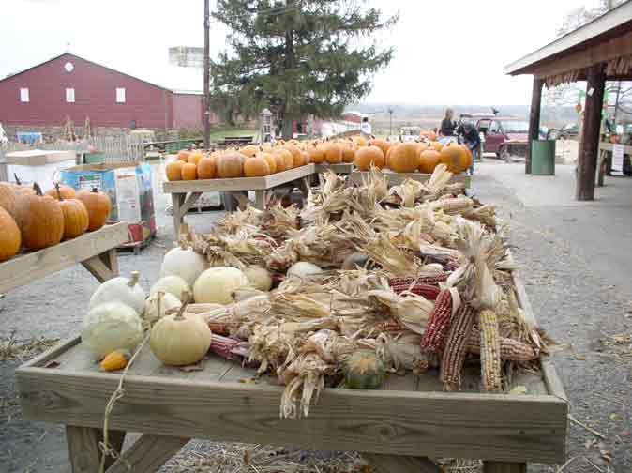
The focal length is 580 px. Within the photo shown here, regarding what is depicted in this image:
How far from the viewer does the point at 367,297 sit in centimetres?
188

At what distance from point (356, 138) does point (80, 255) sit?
21.5 ft

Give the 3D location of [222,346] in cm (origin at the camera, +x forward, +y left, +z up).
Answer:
(193, 31, -37)

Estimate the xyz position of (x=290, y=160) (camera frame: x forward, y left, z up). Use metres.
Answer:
(8.01, 0.35, 1.04)

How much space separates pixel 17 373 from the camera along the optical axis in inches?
70.9

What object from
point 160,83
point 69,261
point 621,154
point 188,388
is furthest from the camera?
point 160,83

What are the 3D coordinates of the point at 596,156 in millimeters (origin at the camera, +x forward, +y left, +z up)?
(11328, -5463, 1559)

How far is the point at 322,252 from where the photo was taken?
2.68m

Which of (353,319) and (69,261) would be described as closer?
(353,319)

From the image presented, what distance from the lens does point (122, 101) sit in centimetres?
4150

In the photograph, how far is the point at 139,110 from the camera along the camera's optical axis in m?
41.1

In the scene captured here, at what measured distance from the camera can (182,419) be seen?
173 cm

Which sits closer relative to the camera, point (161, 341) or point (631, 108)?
point (161, 341)

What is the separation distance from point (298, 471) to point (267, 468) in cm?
15

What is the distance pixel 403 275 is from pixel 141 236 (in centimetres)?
588

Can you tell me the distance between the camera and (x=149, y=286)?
18.7 ft

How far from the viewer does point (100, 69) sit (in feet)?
136

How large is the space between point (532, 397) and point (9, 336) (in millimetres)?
4227

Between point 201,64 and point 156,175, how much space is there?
37278 millimetres

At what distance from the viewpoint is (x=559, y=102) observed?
1558 inches

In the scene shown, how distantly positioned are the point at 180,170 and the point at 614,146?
1066cm

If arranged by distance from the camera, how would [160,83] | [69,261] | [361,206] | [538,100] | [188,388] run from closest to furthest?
[188,388] < [361,206] < [69,261] < [538,100] < [160,83]
